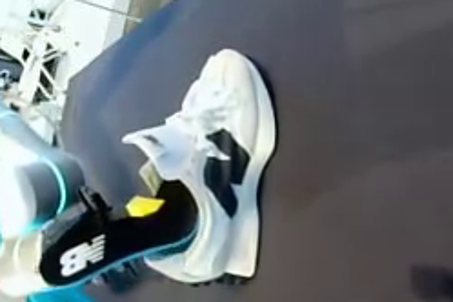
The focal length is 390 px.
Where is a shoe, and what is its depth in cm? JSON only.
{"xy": [213, 148], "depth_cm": 42.5}
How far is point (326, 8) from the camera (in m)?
0.422
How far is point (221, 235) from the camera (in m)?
0.419
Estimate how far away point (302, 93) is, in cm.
43.3
